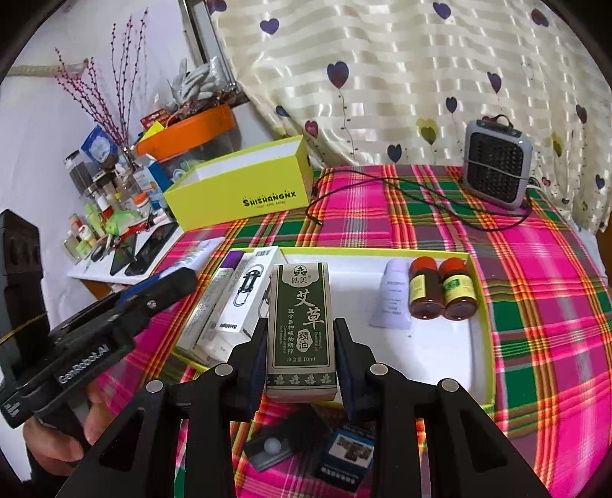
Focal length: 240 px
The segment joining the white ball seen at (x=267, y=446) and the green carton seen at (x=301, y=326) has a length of 4.3 inches.
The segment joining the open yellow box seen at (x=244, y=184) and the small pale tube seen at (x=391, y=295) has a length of 11.5 inches.
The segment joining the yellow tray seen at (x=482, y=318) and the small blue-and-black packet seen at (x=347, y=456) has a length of 6.0 inches.
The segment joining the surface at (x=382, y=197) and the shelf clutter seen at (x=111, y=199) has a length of 35.1 inches.
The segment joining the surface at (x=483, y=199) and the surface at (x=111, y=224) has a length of 36.8 inches.
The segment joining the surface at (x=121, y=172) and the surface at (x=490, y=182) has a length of 42.8 inches.
